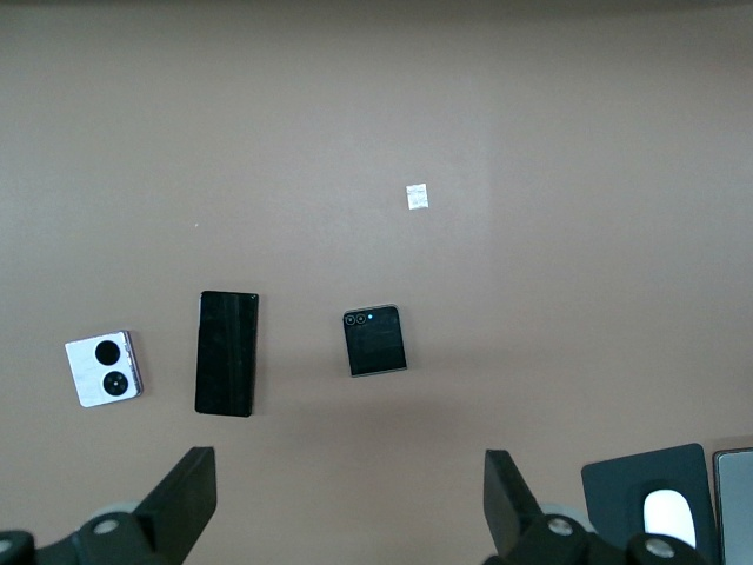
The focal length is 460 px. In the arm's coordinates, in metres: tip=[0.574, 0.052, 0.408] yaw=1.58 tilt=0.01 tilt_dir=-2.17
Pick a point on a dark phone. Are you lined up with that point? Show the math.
Dark phone: at (228, 314)
Where the gripper would land: (375, 310)
Offset right in the picture: about -0.184 m
Offset up in the picture: about -0.002 m
Picture right, in the arm's axes = (cos(yaw), sin(yaw)) = (cos(1.58), sin(1.58)) = (-0.009, 1.000)
Picture up, in the arm's axes = (-sin(yaw), cos(yaw)) = (-1.000, -0.009)
Move = offset right * picture right + offset up * picture up = -0.184 * (-0.009, 1.000) + (-0.002) * (-1.000, -0.009) = (0.004, -0.184) m
Target = tip + move = (0.574, 0.052) + (0.004, -0.184) = (0.578, -0.132) m
Distance to move = sqrt(0.004^2 + (-0.184)^2) = 0.184 m
Lined up (within 0.02 m)? 0.184 >= 0.02, so no
